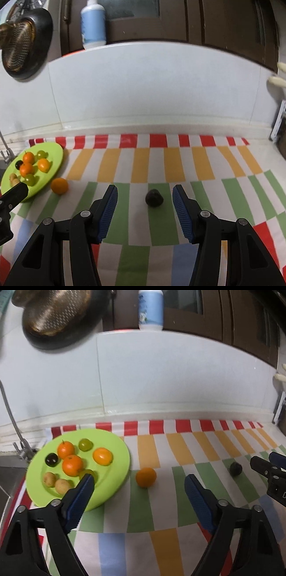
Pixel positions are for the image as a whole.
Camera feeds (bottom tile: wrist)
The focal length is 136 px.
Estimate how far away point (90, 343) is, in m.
0.227
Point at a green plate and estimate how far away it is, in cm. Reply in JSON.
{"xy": [116, 481], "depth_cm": 19.8}
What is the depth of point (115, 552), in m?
0.124
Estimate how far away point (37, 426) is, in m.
0.313
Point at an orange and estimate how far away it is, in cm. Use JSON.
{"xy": [145, 477], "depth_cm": 19.9}
